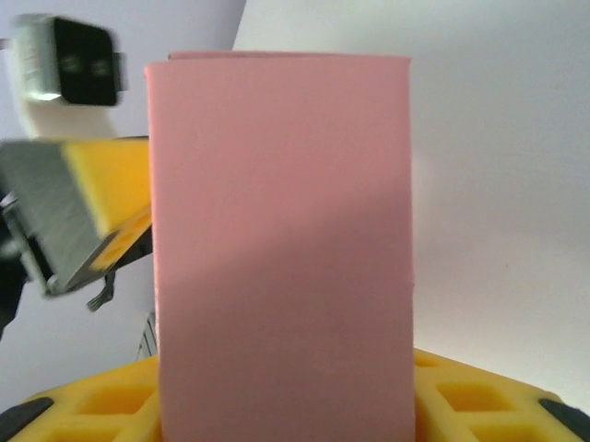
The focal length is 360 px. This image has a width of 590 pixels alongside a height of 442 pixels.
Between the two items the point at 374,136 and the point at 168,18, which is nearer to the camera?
the point at 374,136

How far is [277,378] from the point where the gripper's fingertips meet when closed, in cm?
3.7

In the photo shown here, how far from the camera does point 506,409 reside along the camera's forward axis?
6.2cm

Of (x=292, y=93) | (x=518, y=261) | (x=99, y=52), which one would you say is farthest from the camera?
(x=99, y=52)

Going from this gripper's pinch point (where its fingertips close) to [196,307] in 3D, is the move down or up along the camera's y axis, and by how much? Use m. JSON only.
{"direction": "up", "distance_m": 0.022}

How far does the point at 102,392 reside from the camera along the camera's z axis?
67mm

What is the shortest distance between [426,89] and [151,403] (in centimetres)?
24.1

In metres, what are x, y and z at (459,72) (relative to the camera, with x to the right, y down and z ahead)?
(0.100, -0.091, 0.219)

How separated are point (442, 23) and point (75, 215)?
24.6 centimetres

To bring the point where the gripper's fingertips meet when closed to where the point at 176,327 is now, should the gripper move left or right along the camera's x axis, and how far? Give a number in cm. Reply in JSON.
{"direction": "left", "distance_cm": 2.0}

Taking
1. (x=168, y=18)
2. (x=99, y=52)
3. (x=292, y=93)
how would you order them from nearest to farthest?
(x=292, y=93) → (x=99, y=52) → (x=168, y=18)

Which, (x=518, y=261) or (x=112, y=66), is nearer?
(x=518, y=261)

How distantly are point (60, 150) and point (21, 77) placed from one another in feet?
0.303

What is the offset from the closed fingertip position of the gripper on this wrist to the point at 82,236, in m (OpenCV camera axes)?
(-0.084, -0.030, 0.044)

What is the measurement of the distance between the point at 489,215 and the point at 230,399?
174 mm

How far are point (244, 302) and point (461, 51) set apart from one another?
0.755 ft

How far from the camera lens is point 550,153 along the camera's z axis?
168 mm

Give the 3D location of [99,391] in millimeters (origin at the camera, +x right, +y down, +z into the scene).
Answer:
(-37, 32, 66)

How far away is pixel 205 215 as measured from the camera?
0.185 ft

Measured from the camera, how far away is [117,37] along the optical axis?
1.897 ft

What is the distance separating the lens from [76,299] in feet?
2.142

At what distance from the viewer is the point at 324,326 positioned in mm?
58

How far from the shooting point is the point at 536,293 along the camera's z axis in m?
0.161

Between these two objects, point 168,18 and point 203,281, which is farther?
point 168,18

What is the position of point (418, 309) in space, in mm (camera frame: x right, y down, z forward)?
(72, 53, 212)

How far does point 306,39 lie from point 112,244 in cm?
34.0

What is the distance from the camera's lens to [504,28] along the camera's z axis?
200 mm
